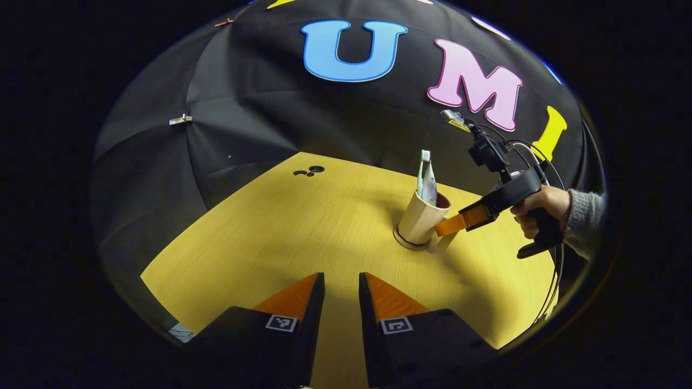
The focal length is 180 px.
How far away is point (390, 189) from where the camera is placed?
20.17 inches

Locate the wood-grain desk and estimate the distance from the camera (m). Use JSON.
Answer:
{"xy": [303, 232], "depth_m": 0.321}

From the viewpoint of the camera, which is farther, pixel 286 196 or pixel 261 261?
pixel 286 196

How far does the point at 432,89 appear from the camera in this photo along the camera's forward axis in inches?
14.53

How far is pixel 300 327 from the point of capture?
2.58 inches

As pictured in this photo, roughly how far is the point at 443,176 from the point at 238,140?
808 mm

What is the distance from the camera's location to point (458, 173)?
0.547 m

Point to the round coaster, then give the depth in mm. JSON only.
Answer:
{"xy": [406, 243], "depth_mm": 318}

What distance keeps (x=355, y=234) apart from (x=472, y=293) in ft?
0.913

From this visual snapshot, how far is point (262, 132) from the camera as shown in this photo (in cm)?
58.3

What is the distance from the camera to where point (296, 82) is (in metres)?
0.455

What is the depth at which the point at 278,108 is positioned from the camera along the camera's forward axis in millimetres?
531

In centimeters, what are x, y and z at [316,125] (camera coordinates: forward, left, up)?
(57.0, 10.1, 30.4)

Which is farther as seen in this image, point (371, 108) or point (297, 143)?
point (297, 143)

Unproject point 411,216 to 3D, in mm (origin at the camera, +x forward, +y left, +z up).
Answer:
(303, -124, -37)

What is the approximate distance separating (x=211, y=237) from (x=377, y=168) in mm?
591

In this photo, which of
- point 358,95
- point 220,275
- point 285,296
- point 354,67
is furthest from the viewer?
point 358,95

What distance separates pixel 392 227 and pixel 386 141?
13.95 inches

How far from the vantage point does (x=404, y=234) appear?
32.3 centimetres
